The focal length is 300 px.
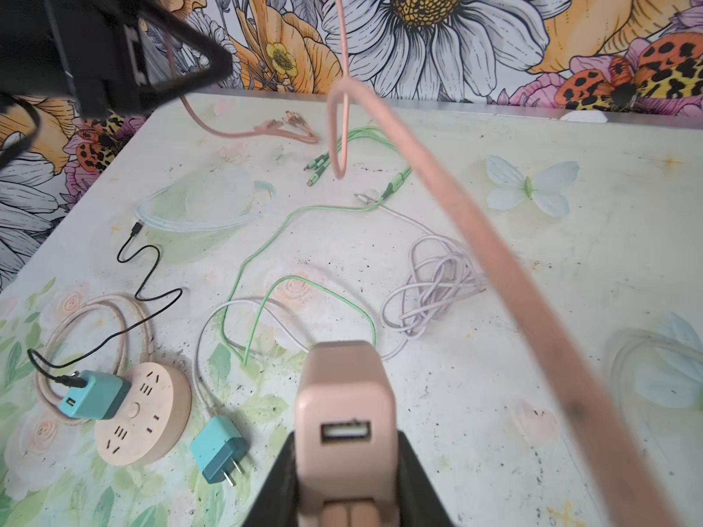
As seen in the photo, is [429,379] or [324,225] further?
[324,225]

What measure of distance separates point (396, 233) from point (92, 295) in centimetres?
48.0

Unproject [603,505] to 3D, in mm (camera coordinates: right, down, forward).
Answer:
(194, 174, 221)

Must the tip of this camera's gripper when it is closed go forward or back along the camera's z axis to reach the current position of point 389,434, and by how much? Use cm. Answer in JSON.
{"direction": "back", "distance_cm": 2.1}

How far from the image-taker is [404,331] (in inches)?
12.47

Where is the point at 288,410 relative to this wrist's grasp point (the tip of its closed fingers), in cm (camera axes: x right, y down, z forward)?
(-6.5, 9.4, 21.9)

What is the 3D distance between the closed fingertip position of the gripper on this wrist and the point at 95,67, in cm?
21.4

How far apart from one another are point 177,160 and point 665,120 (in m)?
0.753

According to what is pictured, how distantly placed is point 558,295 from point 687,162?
21.6cm

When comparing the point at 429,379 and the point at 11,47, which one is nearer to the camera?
the point at 11,47

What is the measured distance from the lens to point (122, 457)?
297 mm

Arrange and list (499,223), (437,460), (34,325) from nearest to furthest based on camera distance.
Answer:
(437,460) → (499,223) → (34,325)

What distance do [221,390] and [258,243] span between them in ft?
0.616

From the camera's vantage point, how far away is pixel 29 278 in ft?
1.691

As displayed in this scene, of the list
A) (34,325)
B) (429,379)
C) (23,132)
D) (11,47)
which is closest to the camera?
(11,47)

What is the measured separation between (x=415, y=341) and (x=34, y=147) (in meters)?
0.767

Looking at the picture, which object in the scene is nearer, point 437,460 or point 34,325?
point 437,460

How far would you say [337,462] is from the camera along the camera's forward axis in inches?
2.73

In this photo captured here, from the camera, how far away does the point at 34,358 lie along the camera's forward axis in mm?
422

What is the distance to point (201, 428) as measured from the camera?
0.322 meters

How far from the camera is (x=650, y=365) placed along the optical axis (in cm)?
26.1

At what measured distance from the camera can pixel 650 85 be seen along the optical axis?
381mm

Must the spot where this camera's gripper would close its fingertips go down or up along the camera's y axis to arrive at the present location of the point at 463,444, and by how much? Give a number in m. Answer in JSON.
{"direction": "down", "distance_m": 0.099}

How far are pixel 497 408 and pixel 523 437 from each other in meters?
0.028

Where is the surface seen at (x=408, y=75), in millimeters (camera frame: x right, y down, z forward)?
(91, -283, 494)

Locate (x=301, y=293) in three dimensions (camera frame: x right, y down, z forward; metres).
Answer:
(-0.064, 0.037, 0.373)

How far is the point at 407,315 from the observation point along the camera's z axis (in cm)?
32.6
